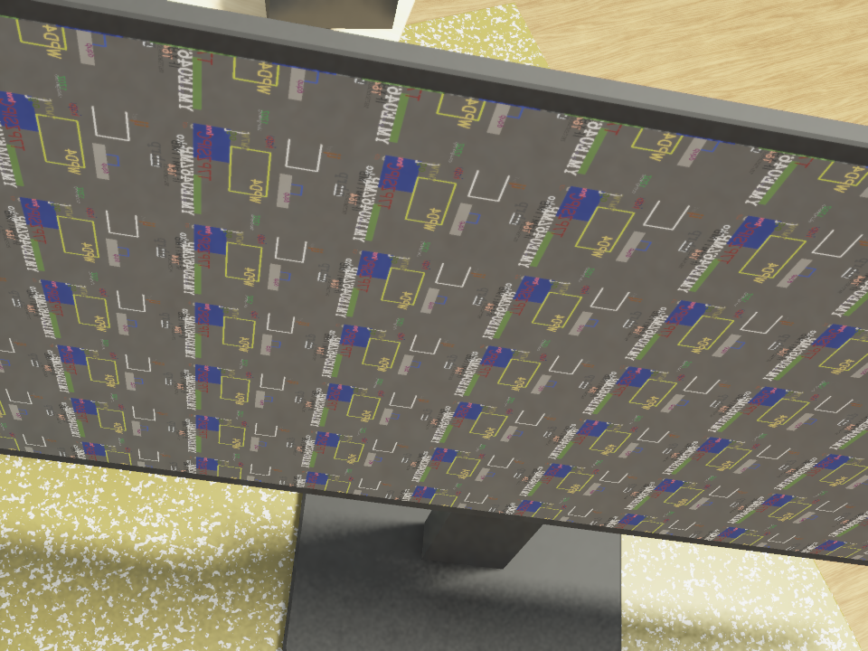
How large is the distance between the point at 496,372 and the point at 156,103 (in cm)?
19.7

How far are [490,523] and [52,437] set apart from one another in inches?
10.00

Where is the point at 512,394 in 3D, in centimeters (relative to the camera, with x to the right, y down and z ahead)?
(3.3, 3.0, 49.6)

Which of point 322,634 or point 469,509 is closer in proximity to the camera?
point 469,509

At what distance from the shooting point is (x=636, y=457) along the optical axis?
550 millimetres

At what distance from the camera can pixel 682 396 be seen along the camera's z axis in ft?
1.590

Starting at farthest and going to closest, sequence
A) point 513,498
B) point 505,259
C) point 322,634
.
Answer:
1. point 322,634
2. point 513,498
3. point 505,259

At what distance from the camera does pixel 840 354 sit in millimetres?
441

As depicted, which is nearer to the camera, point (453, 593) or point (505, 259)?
point (505, 259)

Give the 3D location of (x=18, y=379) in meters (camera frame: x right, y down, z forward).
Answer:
(-0.186, 0.024, 0.521)

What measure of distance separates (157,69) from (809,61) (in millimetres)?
2021

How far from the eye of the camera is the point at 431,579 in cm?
75.9

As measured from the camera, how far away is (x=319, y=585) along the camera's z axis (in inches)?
29.31

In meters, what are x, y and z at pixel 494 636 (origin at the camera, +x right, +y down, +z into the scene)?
(0.039, 0.200, 0.750)

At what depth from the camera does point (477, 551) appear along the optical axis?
740 millimetres

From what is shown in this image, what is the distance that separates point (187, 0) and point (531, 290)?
0.342 metres

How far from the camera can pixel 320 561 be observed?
0.752 m

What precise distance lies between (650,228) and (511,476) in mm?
239

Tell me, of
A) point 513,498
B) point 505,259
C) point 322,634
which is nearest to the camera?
point 505,259

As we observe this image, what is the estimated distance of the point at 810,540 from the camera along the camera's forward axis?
2.095ft

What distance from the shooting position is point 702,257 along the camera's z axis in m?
0.386

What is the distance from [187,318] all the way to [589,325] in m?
0.156
